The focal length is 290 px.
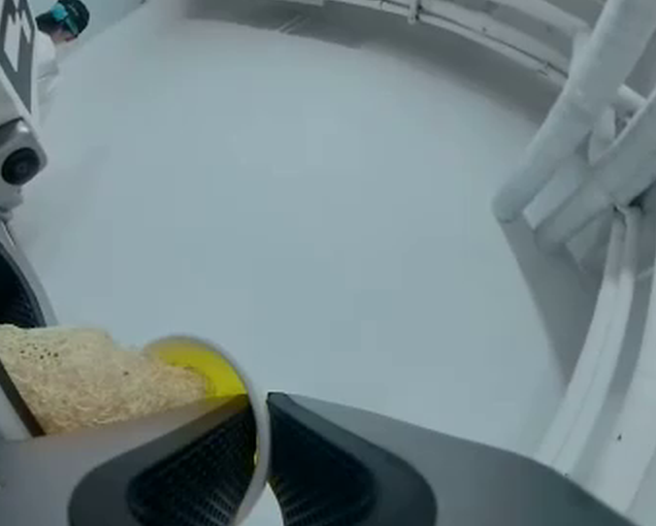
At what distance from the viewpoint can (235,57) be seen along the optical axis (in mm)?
1516

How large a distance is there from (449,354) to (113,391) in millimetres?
999

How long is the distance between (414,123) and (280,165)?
0.666 metres

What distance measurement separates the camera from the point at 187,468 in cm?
6.6

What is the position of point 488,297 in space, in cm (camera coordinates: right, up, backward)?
(55.9, -12.2, -99.3)

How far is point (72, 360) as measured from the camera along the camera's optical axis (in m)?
0.063

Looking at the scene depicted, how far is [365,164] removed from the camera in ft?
3.926

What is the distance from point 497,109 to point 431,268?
3.347 ft

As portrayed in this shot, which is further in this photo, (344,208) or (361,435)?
(344,208)

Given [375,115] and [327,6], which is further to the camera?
[327,6]

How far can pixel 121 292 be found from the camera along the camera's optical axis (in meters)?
0.942

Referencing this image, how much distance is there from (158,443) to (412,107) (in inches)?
62.16

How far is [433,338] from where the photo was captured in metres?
0.940

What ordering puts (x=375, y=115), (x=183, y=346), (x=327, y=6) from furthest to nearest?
(x=327, y=6), (x=375, y=115), (x=183, y=346)

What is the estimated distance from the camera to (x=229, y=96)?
136.3 centimetres

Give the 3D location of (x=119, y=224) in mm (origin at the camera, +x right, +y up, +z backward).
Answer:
(-891, 166, -1047)

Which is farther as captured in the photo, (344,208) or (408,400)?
(344,208)

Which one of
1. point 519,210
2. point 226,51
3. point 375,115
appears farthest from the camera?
point 226,51

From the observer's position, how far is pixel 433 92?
1.395 m

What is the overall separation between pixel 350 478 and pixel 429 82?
5.873ft

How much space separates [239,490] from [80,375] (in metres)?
0.075

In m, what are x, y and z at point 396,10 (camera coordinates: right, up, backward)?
(0.439, 1.351, -1.306)

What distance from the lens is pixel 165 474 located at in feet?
0.186
